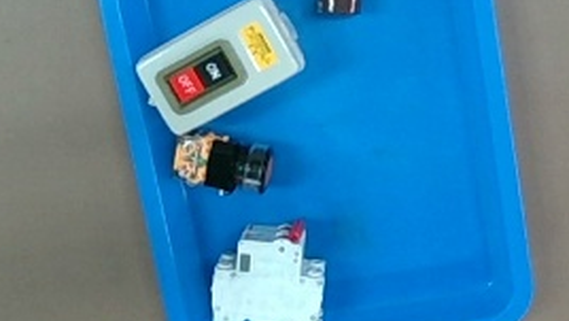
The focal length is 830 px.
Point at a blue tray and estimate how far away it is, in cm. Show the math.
Location: (478, 98)
Endpoints: (132, 156), (507, 93)
Size in pixels = √((507 − 132)² + (156 − 93)²) = 380 px
Real size ≈ 26.3 cm
Distance from the camera = focal length × real size / size in pixels = 830 × 26.3 / 380 = 57.4 cm
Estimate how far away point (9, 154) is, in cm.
61.0
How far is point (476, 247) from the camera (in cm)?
61.2
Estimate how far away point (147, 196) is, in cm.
57.9
